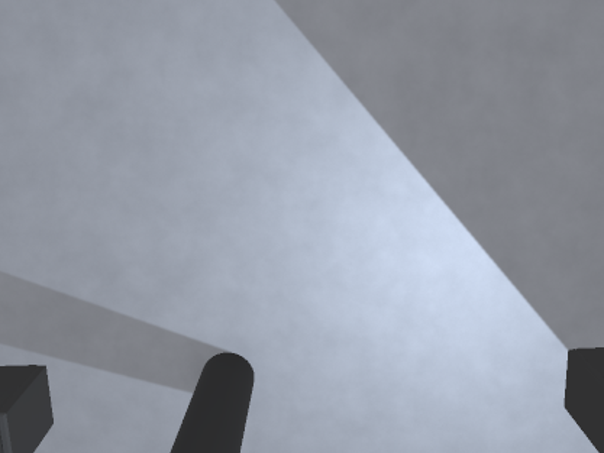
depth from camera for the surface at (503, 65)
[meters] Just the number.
1.028

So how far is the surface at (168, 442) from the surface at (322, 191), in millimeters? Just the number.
513

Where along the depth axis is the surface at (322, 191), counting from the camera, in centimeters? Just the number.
107.0

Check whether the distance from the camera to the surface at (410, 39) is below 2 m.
yes

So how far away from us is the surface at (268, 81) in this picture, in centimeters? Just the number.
103.7

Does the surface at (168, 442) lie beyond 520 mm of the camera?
yes

